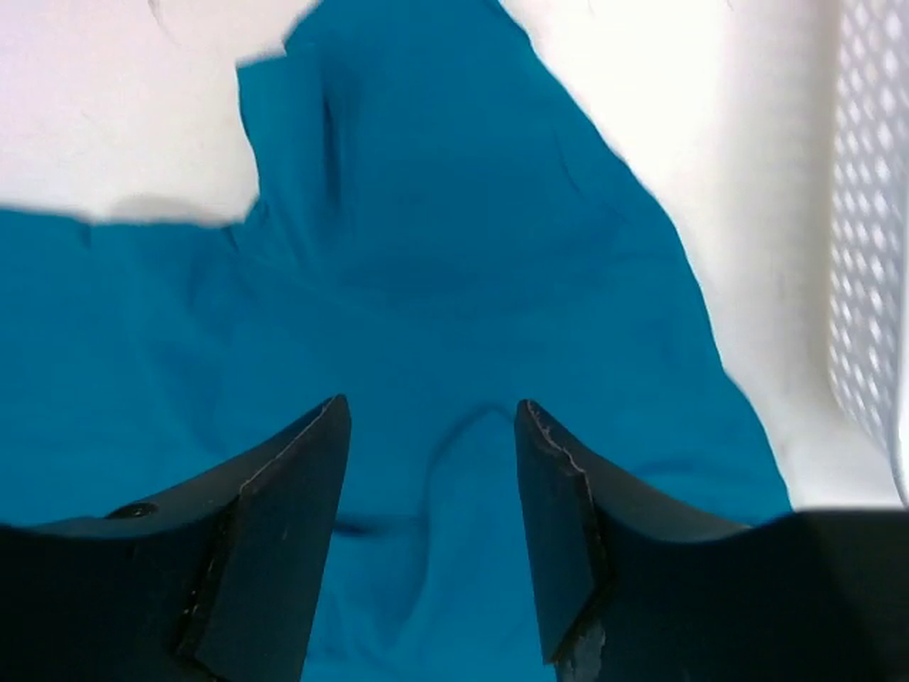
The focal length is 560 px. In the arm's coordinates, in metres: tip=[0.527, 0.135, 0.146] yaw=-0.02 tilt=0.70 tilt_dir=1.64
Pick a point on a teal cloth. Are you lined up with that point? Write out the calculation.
Teal cloth: at (446, 256)
Where the gripper would land if lowered straight down: (459, 338)
Gap right in the image: about -0.007 m
Gap up in the image: about 0.039 m
Image right, in the arm's axes = (cos(yaw), sin(yaw)) = (cos(-0.02), sin(-0.02)) = (1.000, -0.020)
Image up, in the arm's axes = (-sin(yaw), cos(yaw)) = (0.020, 1.000)
Move = gap right * image right + gap up * image up = -0.007 * (1.000, -0.020) + 0.039 * (0.020, 1.000) = (-0.006, 0.039) m
Goal = tip + move = (0.527, 0.135) + (-0.006, 0.039) = (0.521, 0.174) m
Length of the move = sqrt((-0.006)^2 + 0.039^2) = 0.039 m
Lined up (within 0.02 m)? 0.039 >= 0.02, so no
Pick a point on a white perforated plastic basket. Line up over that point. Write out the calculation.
White perforated plastic basket: at (869, 301)
Where the gripper would land if lowered straight down: (459, 338)
Gap right in the image: about 0.157 m
Gap up in the image: about 0.026 m
Image right, in the arm's axes = (cos(yaw), sin(yaw)) = (cos(-0.02), sin(-0.02)) = (1.000, -0.020)
Image up, in the arm's axes = (-sin(yaw), cos(yaw)) = (0.020, 1.000)
Move = gap right * image right + gap up * image up = 0.157 * (1.000, -0.020) + 0.026 * (0.020, 1.000) = (0.158, 0.023) m
Goal = tip + move = (0.527, 0.135) + (0.158, 0.023) = (0.685, 0.158) m
Length of the move = sqrt(0.158^2 + 0.023^2) = 0.160 m
Lined up already (within 0.02 m)? 0.160 >= 0.02, so no
